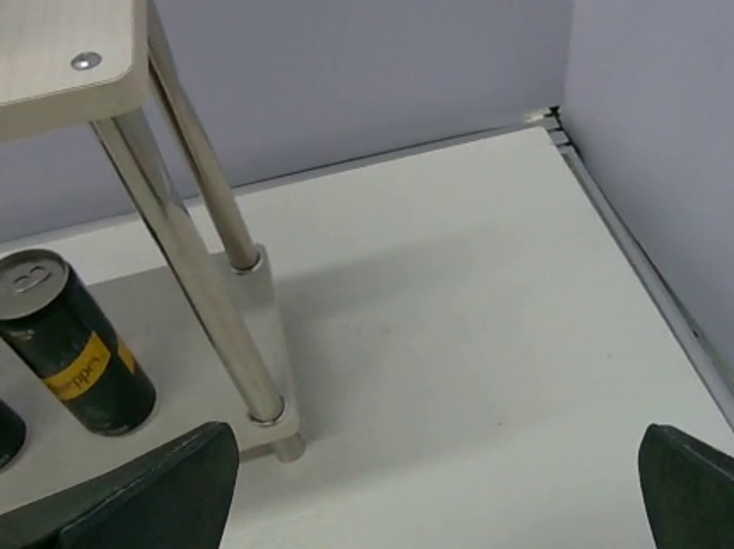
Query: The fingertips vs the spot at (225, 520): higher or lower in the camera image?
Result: Higher.
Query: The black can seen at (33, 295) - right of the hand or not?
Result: No.
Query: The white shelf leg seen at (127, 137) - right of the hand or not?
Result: No.
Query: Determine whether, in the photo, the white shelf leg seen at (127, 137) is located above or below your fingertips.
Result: Above.
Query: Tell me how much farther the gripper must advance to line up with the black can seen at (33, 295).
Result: 19.0 centimetres.
